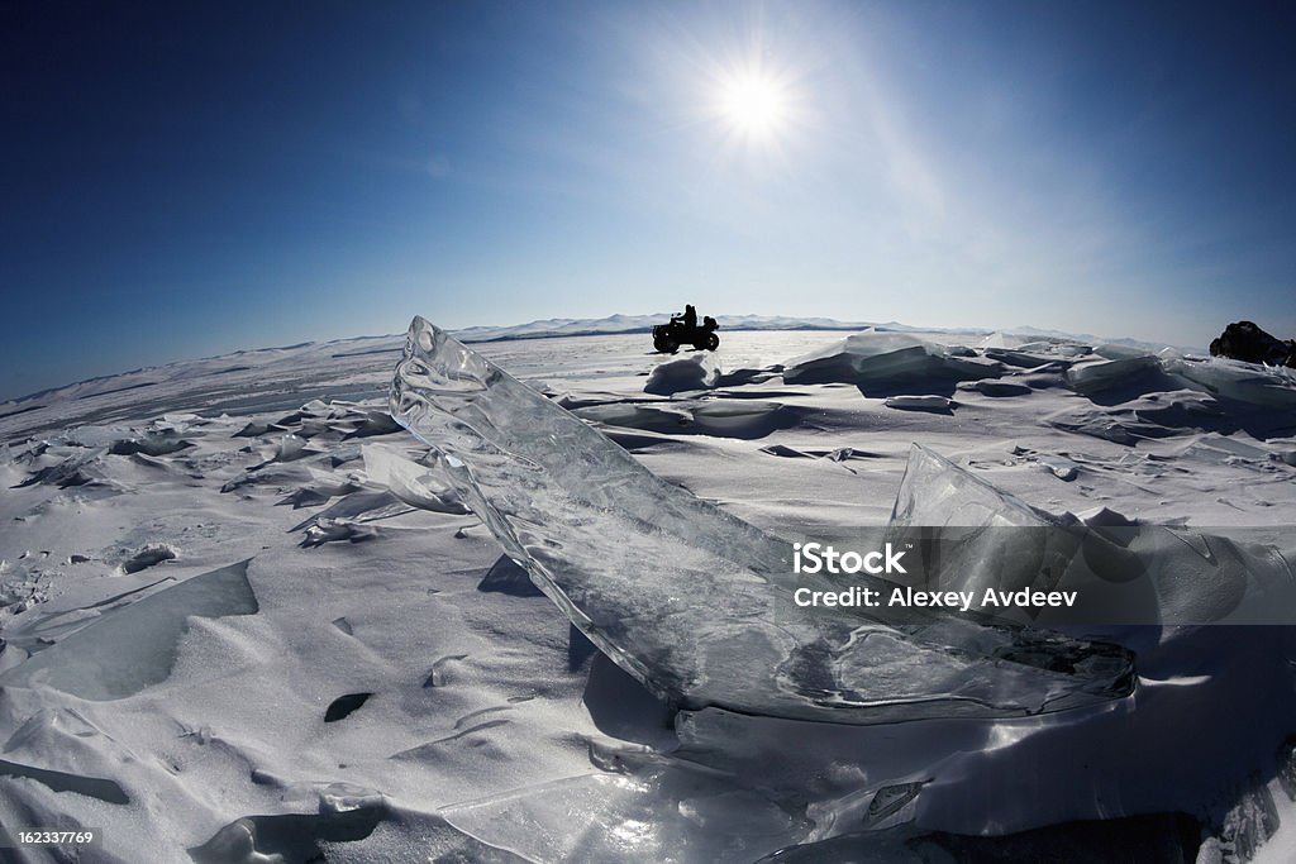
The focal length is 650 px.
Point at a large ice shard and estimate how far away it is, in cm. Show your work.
Position in the image: (706, 577)
Edges: (390, 406), (1121, 696)
Size in pixels = √((1121 − 390)² + (696 − 406)²) = 786 px
Physical size ≈ 115.0 cm
Distance from the camera = focal length × physical size / size in pixels = 650 × 115.0 / 786 = 95.1 cm
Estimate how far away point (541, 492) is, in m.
1.001
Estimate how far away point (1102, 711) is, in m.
0.818
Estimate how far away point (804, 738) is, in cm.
88.9
